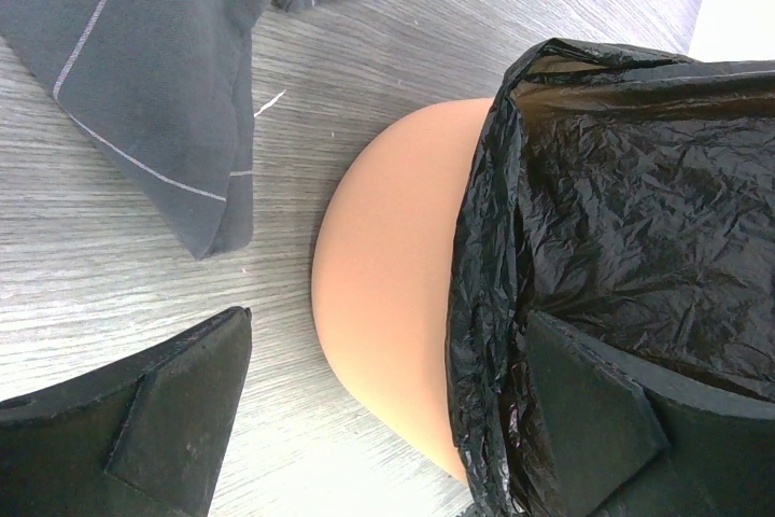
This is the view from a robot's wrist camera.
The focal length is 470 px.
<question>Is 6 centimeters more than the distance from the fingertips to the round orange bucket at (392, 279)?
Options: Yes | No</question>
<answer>Yes</answer>
